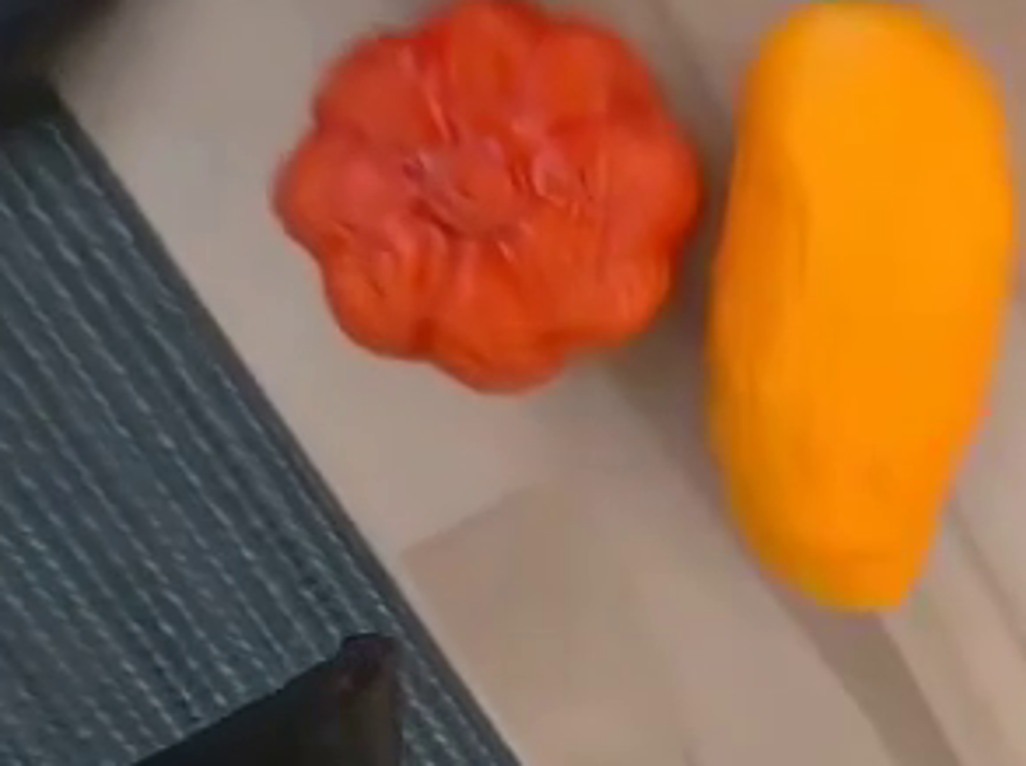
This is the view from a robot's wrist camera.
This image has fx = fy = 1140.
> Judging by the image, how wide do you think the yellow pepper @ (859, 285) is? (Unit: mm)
56 millimetres
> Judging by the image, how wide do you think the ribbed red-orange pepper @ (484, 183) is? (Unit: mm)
71 millimetres
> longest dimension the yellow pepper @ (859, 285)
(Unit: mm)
116 millimetres
